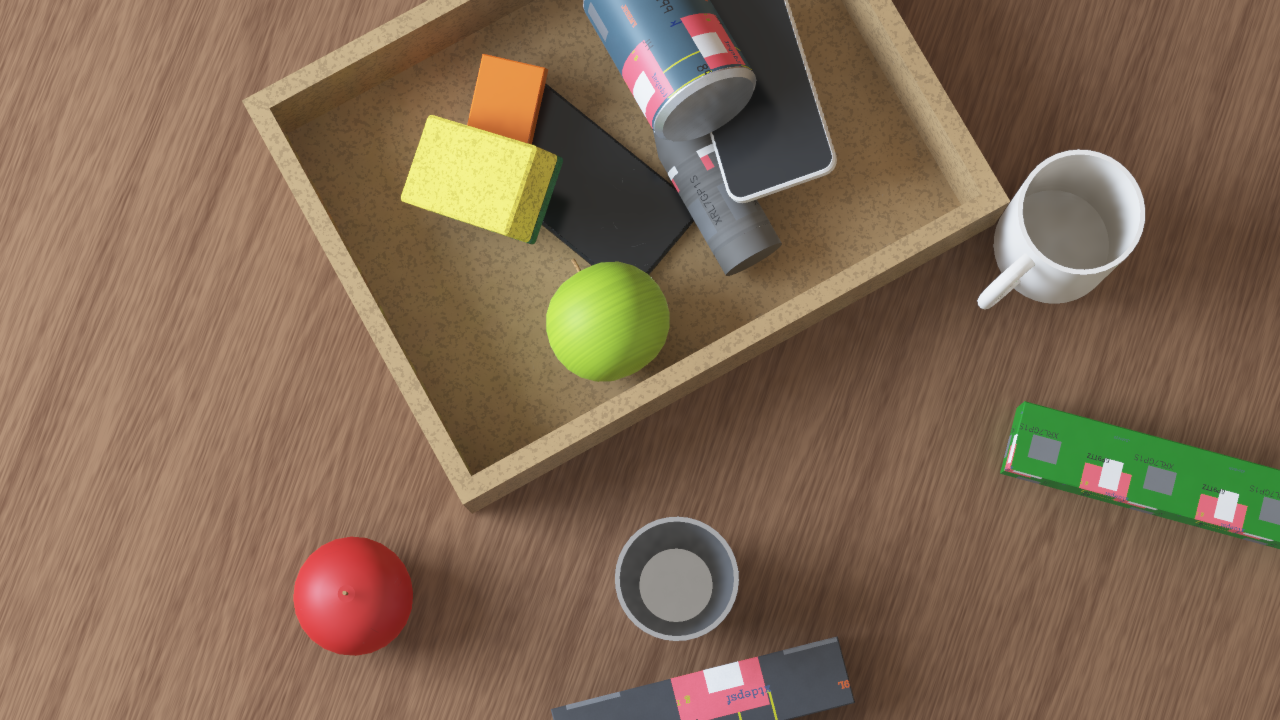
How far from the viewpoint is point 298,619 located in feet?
5.06

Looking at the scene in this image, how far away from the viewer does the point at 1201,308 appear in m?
1.61

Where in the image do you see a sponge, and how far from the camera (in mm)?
[482, 179], 1537 mm

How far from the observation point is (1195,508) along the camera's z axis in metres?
1.55

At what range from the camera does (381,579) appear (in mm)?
1523

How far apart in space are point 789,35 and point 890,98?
0.09 m

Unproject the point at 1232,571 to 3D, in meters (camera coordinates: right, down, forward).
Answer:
(0.390, 0.139, 1.583)

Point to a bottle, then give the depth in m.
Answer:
[713, 206], 1.575 m

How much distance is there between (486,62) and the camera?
1.58m

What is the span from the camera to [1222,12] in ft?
5.37

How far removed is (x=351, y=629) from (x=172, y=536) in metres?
0.16

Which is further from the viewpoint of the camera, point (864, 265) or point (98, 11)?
point (98, 11)

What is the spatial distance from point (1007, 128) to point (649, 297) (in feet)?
0.93

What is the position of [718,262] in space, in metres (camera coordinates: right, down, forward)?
(0.052, -0.064, 1.590)

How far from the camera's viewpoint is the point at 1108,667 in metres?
1.57

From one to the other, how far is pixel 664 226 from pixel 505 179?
13.2 cm

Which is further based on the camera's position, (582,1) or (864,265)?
(582,1)

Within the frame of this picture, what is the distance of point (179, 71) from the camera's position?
1638 mm
